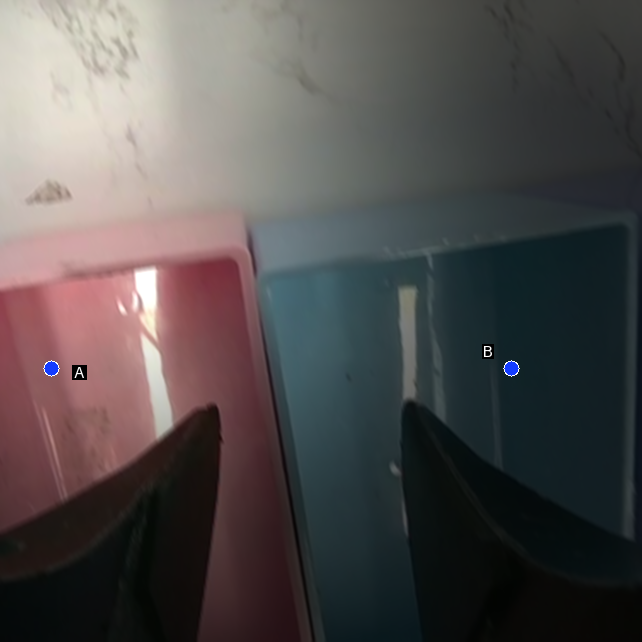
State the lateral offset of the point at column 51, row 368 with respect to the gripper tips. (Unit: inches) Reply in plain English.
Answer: 3.0 inches to the left or so.
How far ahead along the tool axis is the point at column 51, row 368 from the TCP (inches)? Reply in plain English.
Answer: Still 1.4 inches.
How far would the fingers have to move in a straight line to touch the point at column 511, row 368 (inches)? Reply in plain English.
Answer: I estimate 3.2 inches.
